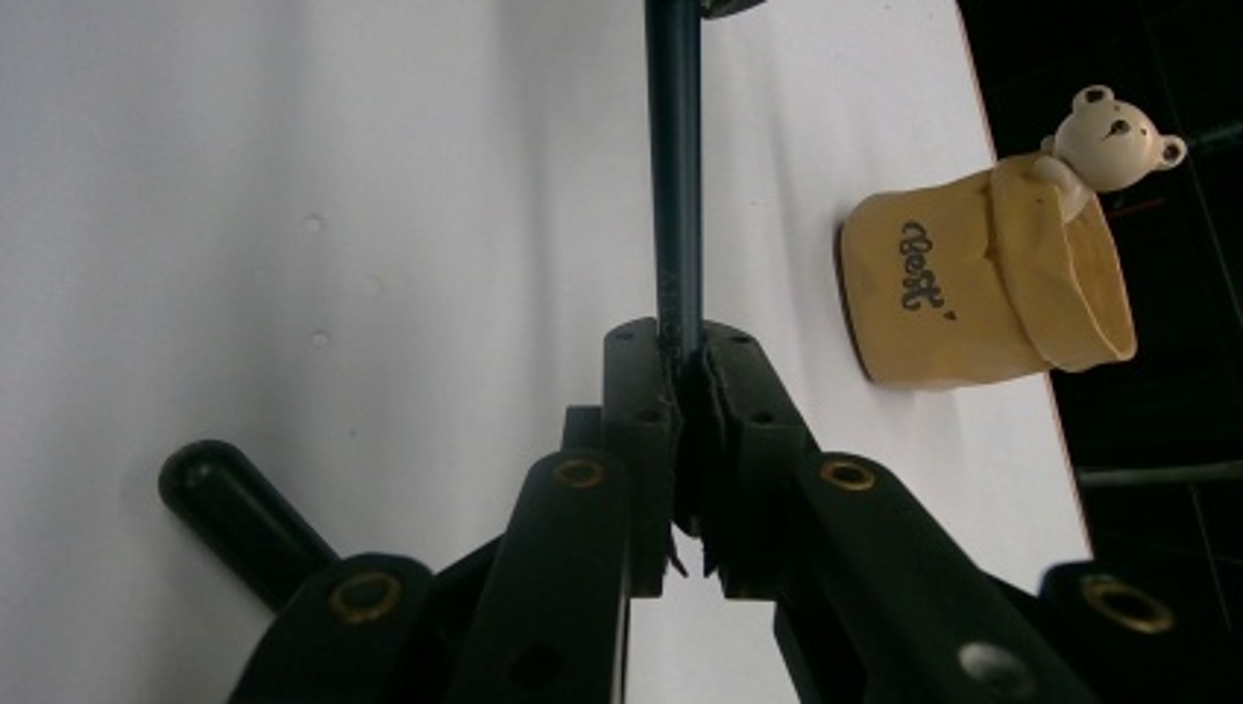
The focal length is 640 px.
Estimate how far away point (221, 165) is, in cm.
11.1
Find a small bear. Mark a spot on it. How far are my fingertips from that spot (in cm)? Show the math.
Where the fingertips would meet: pixel (670, 389), depth ≈ 11.2 cm
Small bear: pixel (1106, 148), depth ≈ 18.8 cm
Ahead = object depth − fingertip depth = 18.8 − 11.2 = 7.6 cm
Right of the fingertips ≈ 13.6 cm
Down from the fingertips ≈ -6.7 cm
Straight-line distance = √(ahead² + right² + down²) = √(7.6² + 13.6² + (-6.7)²) = 17.0 cm
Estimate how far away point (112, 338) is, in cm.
9.6
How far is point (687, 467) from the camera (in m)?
0.091
